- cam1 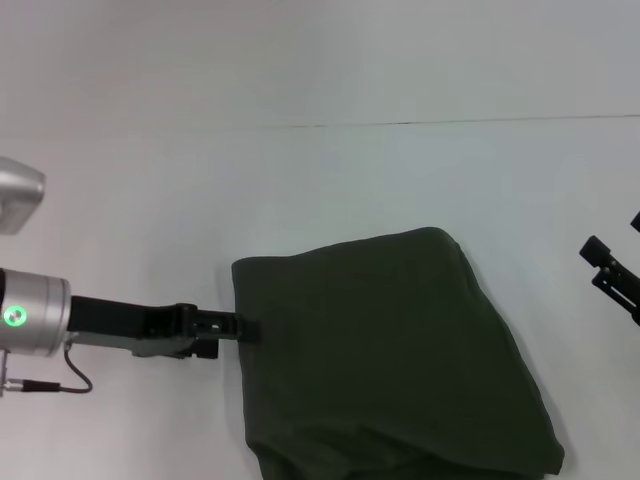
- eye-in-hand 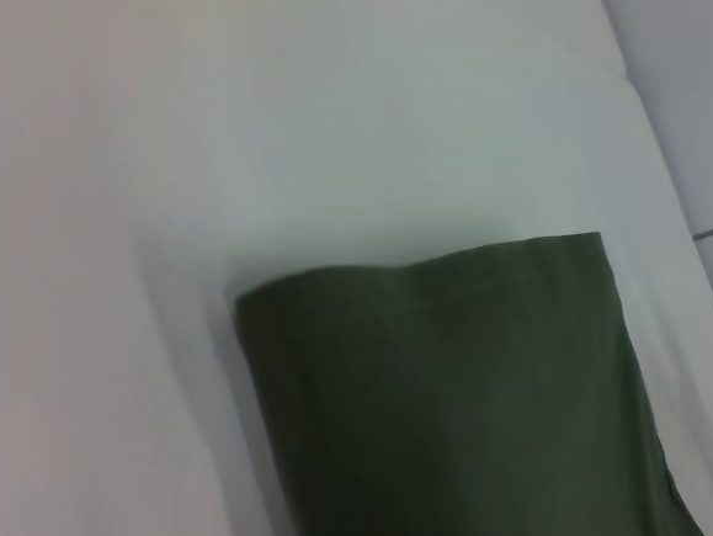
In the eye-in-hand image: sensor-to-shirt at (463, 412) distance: 22.9 centimetres.
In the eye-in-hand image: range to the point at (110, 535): 17.7 centimetres.
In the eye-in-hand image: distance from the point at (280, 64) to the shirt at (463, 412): 15.7 centimetres.
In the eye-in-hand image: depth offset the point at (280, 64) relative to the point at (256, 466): 8.2 centimetres.
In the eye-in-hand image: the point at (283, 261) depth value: 26.0 centimetres.
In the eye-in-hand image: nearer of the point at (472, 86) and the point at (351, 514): The point at (351, 514).
